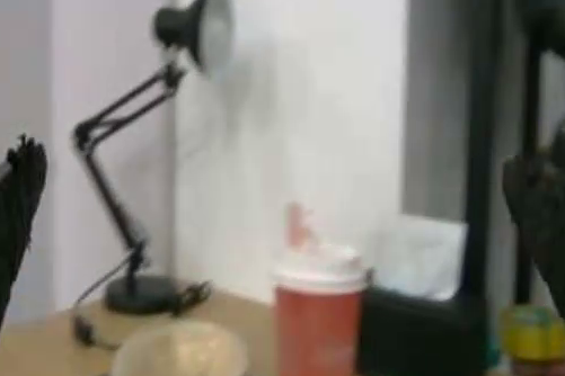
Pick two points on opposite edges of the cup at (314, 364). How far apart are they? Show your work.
Physical size ≈ 6.8 cm
Endpoints: (277, 361), (355, 369)
Apparent size = √((355 − 277)² + (369 − 361)²) = 78 px
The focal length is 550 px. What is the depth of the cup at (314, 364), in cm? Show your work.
Depth = focal length × physical size / apparent size = 550 × 6.8 / 78 = 47.9 cm
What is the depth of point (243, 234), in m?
1.129
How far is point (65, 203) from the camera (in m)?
1.429
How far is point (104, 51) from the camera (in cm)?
132.8
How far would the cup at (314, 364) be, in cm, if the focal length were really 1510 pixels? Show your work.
Depth = focal length × physical size / apparent size = 1510 × 6.8 / 78 = 131.6 cm
